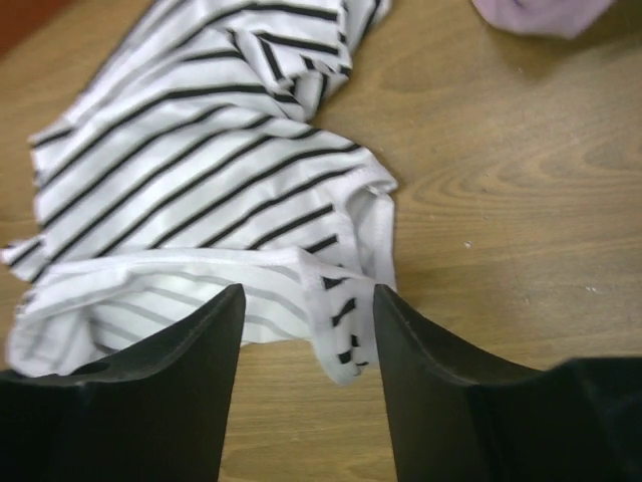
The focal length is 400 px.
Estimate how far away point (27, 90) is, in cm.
33.3
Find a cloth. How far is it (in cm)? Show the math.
Location: (188, 183)
Edge pixels: (36, 185), (390, 192)
Size in the image = √((390 - 36)² + (192 - 185)²) = 354 px
Real size ≈ 22.3 cm
Distance = focal length × real size / size in the image = 400 × 22.3 / 354 = 25.2 cm
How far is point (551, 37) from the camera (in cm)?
20.1
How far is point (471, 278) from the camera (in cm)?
22.5
